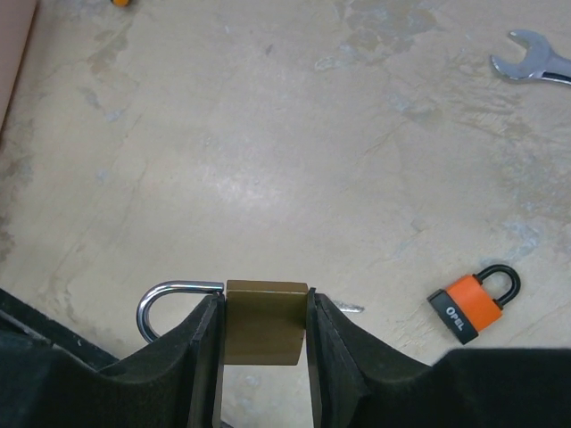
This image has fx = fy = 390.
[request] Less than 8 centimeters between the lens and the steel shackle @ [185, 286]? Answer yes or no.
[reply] no
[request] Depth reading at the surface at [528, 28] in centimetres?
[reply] around 34.3 centimeters
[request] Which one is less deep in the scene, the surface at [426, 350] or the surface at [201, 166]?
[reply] the surface at [426, 350]
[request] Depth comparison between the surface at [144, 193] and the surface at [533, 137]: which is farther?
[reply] the surface at [144, 193]
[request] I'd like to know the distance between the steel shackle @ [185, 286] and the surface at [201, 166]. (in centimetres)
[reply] around 27.3 centimeters
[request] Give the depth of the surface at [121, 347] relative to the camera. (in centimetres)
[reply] around 42.1 centimeters
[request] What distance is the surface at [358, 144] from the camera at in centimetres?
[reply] around 37.2 centimeters
